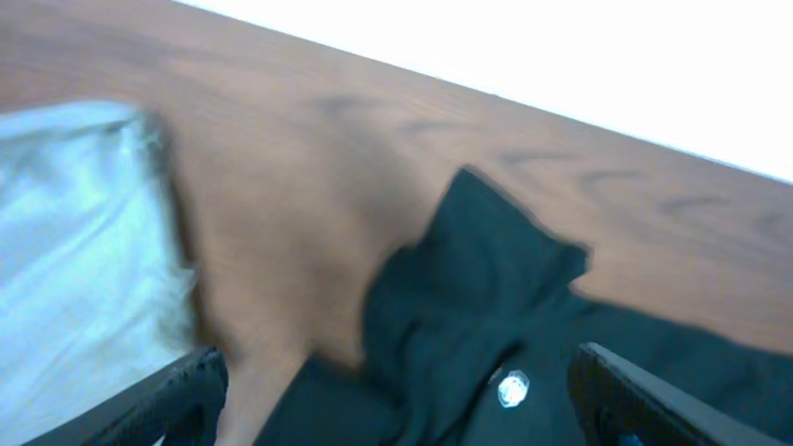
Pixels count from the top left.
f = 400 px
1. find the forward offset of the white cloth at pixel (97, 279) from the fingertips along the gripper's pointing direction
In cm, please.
13.2
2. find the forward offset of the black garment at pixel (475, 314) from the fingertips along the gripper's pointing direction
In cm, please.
20.1
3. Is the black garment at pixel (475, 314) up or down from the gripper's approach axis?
down
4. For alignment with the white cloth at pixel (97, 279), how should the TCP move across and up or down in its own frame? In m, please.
left 0.184 and down 0.065
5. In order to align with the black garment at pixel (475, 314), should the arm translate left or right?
right
